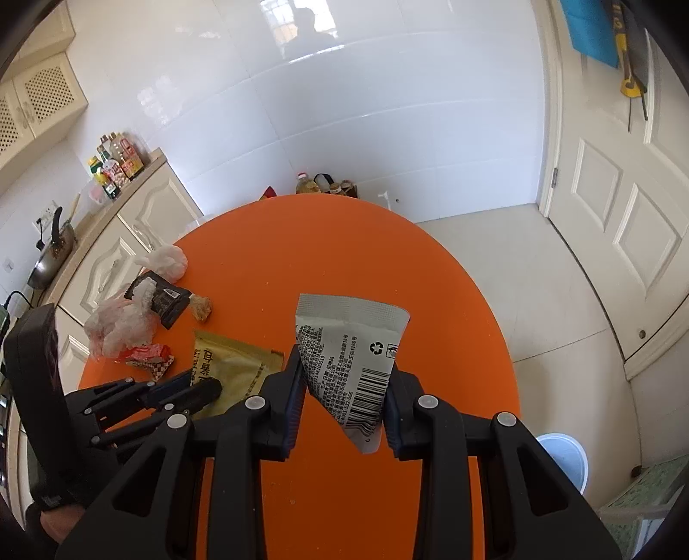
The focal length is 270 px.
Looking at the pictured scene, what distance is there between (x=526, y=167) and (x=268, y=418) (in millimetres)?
1335

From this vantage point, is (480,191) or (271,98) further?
(480,191)

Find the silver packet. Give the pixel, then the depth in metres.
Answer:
(349,353), 0.090 metres

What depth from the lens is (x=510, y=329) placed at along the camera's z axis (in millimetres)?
753

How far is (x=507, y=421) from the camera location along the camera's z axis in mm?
60

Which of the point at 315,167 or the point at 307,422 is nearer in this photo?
the point at 307,422

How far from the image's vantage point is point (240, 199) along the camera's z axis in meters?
1.084

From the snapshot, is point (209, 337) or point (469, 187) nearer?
point (209, 337)

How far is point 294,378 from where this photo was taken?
88 mm

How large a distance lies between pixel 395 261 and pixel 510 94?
1045mm

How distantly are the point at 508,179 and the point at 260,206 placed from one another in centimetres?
114.3

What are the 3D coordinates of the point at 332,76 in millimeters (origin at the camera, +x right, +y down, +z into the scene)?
(-14, -702, 695)

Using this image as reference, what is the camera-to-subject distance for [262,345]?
0.195 metres

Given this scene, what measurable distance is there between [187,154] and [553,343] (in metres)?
1.562

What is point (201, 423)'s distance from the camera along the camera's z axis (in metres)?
0.068

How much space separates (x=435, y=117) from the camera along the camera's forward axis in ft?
2.612

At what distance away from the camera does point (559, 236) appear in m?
0.892

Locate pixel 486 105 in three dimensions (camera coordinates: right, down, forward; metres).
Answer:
(0.570, -0.677, 0.719)
